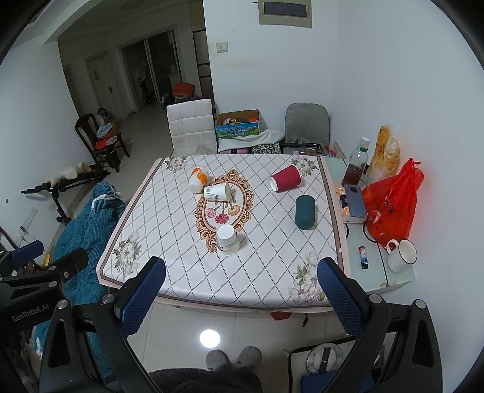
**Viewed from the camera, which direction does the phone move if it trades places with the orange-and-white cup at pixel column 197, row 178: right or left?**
Left.

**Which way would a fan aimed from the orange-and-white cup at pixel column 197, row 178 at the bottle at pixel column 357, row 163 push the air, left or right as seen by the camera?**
Right.

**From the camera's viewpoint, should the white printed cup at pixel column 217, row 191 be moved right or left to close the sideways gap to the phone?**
Right.

